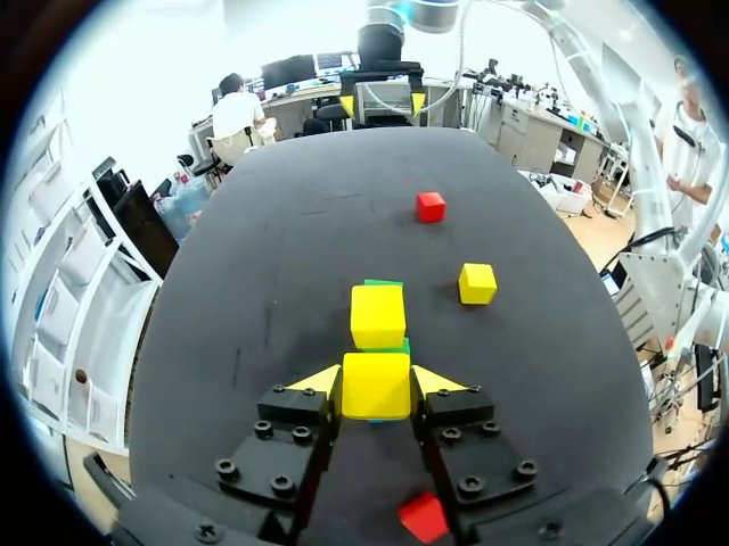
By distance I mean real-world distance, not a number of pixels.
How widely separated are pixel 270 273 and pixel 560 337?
0.351m

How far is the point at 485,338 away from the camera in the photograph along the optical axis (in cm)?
21.3

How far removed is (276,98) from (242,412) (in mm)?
2508

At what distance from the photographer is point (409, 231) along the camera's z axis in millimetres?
309

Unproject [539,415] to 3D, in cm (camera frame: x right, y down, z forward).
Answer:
(15.3, 12.8, 15.7)

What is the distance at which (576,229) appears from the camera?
1.469 m

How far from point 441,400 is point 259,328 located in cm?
21.3

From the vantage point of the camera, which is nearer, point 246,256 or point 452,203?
point 246,256

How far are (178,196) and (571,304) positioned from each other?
2167mm

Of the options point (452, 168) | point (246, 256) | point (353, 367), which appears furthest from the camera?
point (452, 168)

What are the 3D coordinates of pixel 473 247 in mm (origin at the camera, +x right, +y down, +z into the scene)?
(126, -40, 290)

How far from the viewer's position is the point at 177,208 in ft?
4.366

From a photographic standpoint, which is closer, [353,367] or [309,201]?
[353,367]

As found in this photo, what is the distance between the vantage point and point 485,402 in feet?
0.220

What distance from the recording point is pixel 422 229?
1.024 ft

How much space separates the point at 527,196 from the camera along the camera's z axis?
37.1cm

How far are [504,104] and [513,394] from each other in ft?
7.172

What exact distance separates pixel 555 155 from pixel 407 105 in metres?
1.581

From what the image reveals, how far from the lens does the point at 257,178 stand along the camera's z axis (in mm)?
443

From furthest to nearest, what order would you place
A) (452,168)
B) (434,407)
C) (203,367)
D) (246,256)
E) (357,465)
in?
(452,168), (246,256), (203,367), (357,465), (434,407)

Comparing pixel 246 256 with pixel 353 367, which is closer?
pixel 353 367

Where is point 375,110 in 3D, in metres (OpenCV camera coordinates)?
(-0.002, -1.775, 2.094)

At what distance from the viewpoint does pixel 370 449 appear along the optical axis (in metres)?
0.157
